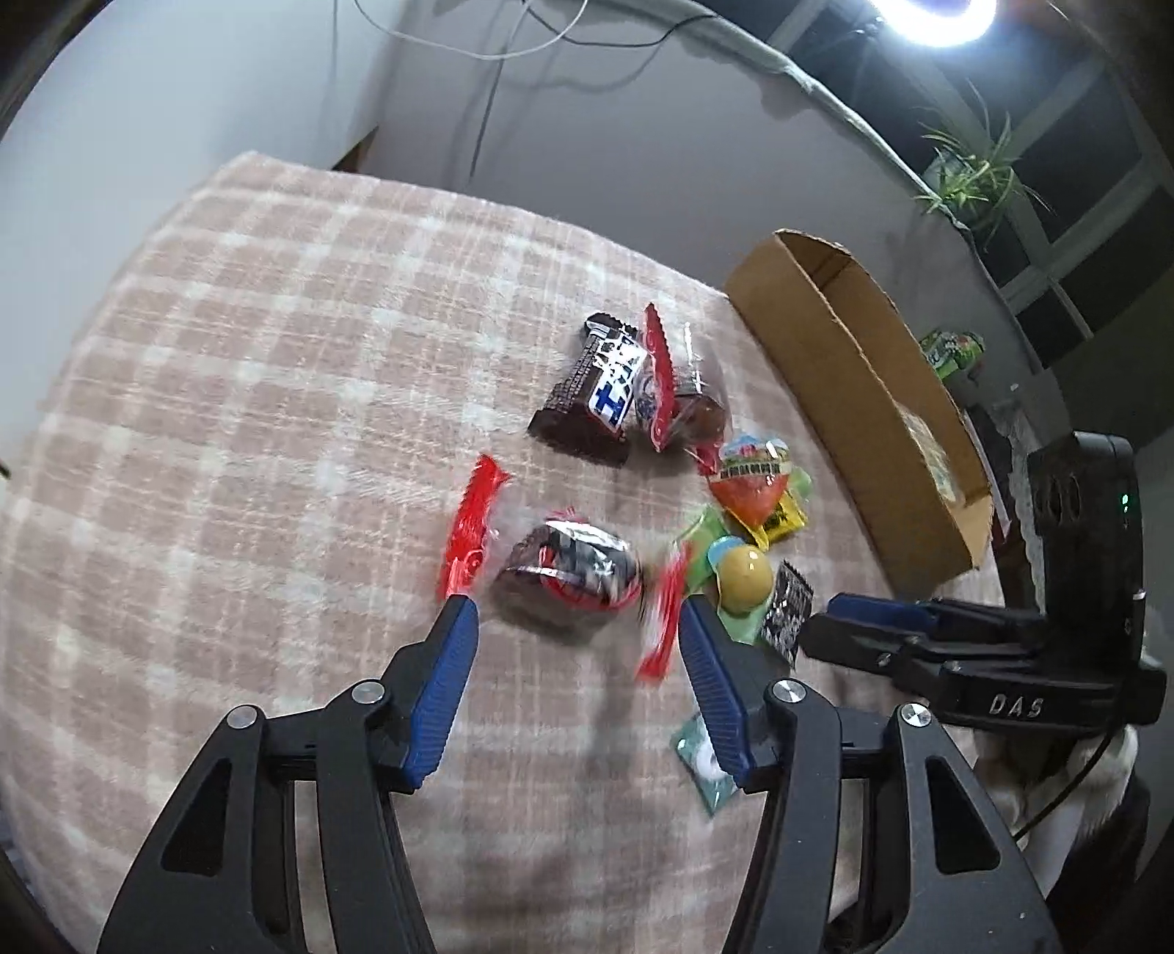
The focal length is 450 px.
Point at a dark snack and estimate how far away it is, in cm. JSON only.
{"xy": [572, 571], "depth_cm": 12.7}
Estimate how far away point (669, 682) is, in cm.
15.4
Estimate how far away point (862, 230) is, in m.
0.552
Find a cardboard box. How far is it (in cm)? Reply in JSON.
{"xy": [829, 329], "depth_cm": 22.4}
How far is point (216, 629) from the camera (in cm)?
9.9
